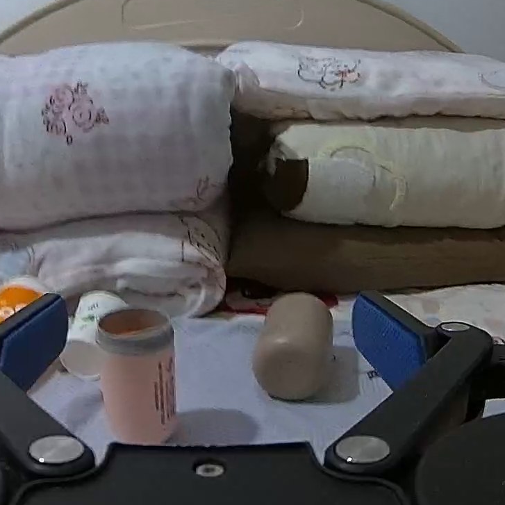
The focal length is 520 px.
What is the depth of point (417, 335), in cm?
10.1
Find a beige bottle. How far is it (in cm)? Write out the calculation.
Position in the image: (291, 364)
Endpoints: (256, 343), (331, 350)
Apparent span = √((331 - 256)² + (350 - 343)²) = 75 px
True span ≈ 7.0 cm
Depth = focal length · true span / apparent span = 520 · 7.0 / 75 = 48.5 cm
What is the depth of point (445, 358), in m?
0.080
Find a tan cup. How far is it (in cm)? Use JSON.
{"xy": [133, 339], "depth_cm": 36.6}
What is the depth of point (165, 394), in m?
0.385
